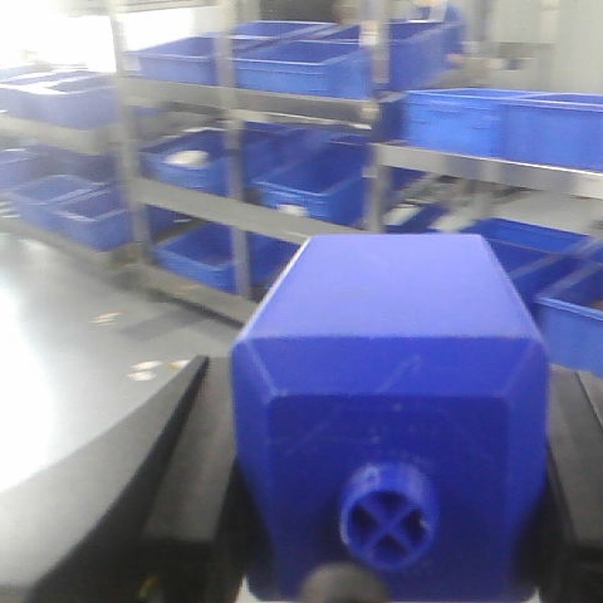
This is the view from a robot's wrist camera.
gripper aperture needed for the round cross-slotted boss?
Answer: About 1.3 cm
